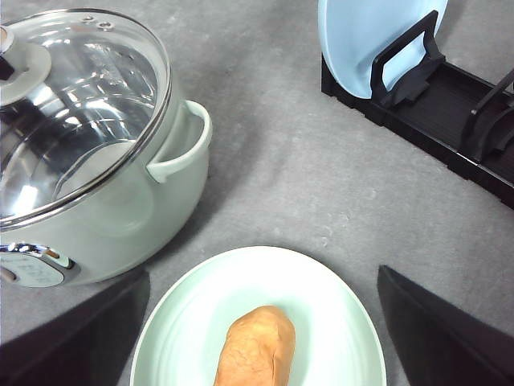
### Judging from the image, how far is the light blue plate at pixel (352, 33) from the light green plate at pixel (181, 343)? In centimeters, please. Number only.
34.8

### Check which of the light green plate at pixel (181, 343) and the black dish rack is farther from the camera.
black dish rack

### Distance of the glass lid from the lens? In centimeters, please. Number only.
40.3

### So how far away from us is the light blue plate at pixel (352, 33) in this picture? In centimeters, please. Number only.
38.2

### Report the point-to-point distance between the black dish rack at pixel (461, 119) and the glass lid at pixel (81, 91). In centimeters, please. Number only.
42.1

